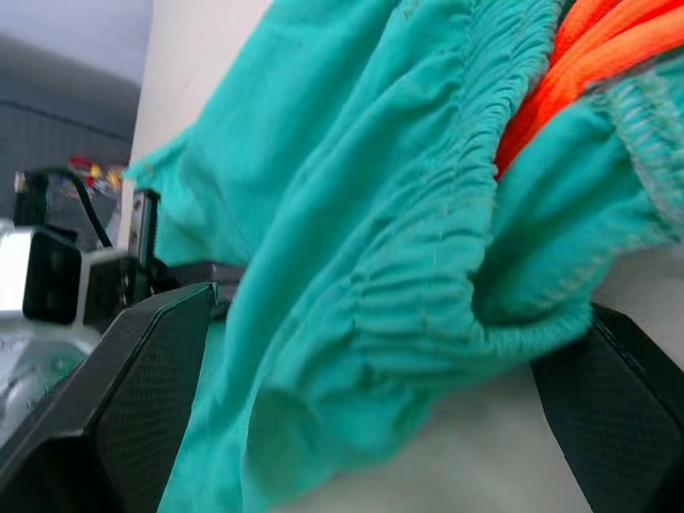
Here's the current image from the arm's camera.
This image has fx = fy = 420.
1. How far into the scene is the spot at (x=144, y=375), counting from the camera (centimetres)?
6.6 cm.
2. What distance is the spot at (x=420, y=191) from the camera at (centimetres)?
8.2 cm.
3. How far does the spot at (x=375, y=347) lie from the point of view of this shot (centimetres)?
7.5 cm.
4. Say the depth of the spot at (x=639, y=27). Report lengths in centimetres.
6.1 cm.
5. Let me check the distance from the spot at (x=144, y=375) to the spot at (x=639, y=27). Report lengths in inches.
3.6 in.
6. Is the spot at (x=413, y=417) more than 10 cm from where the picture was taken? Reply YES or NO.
NO.
